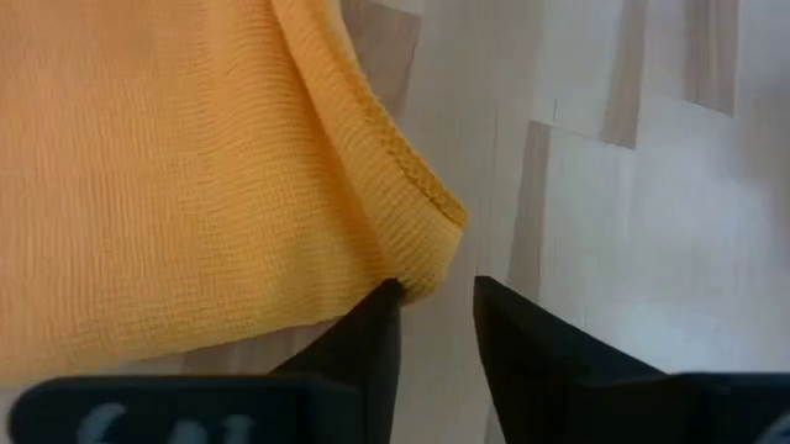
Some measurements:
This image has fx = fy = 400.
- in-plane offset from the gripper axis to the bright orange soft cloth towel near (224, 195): left: 5.5 cm, up: 2.8 cm
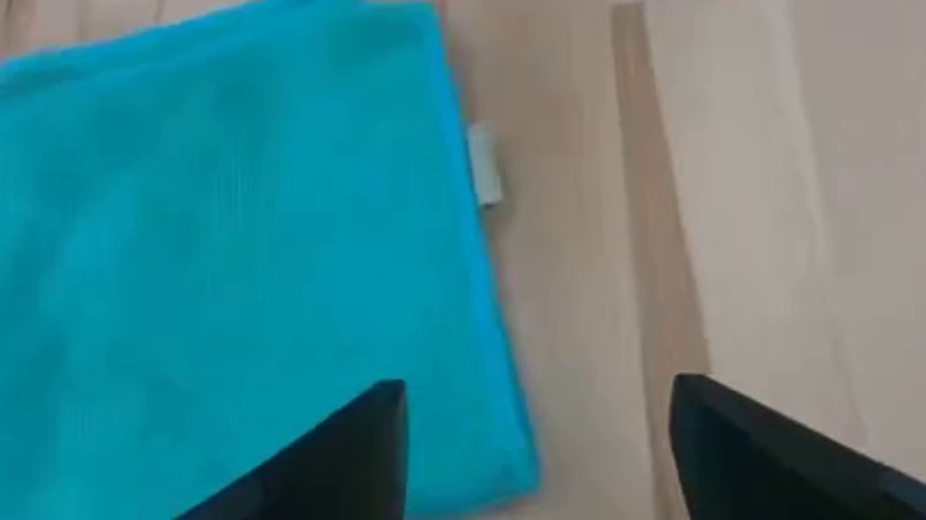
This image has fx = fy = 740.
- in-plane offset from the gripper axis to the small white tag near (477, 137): left: 0.8 cm, up: 2.6 cm
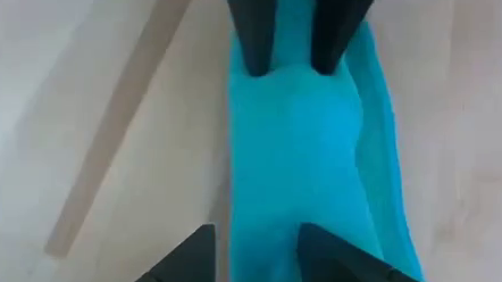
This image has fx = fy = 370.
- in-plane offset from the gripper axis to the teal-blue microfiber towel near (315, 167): right: 2.3 cm, up: 1.1 cm
